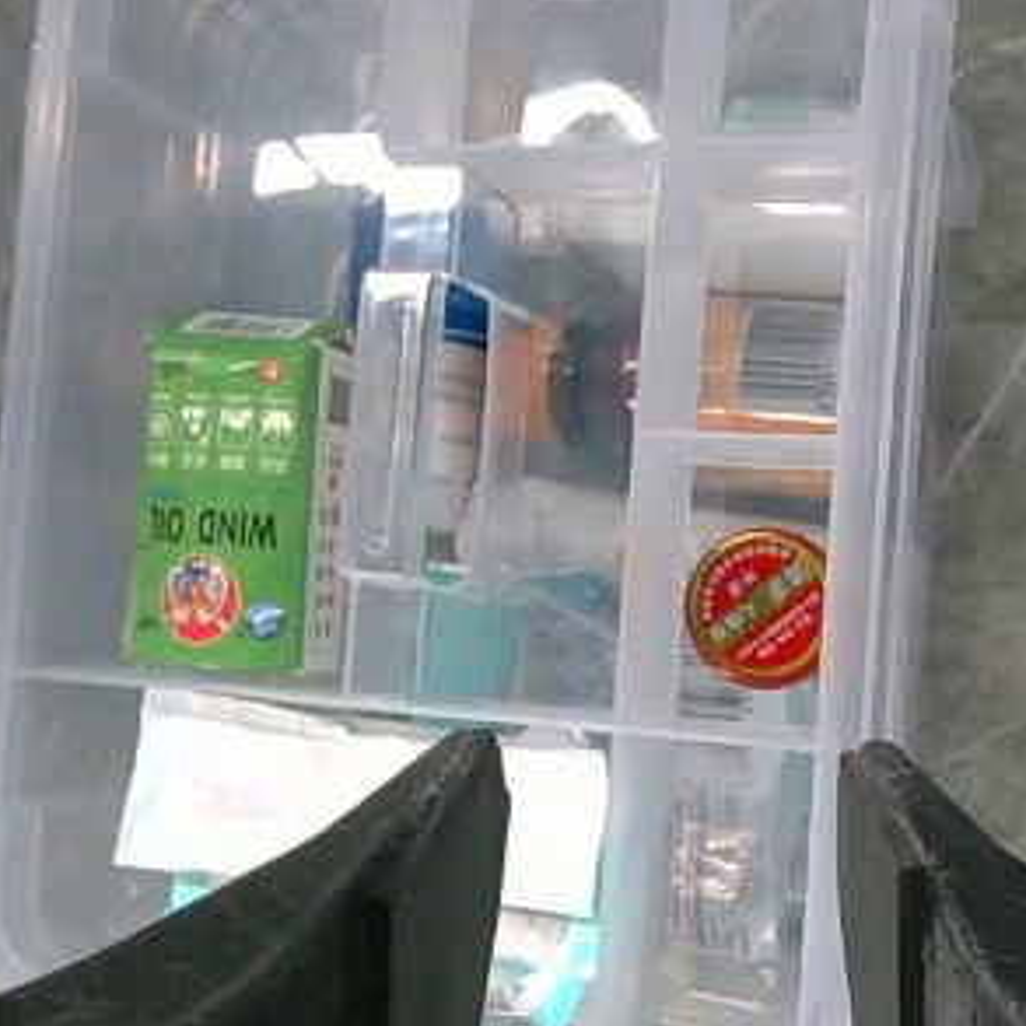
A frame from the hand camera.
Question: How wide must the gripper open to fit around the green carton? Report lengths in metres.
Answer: 0.035 meters

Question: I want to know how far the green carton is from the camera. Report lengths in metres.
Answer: 0.230 meters

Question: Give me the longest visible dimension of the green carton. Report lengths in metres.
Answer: 0.060 meters

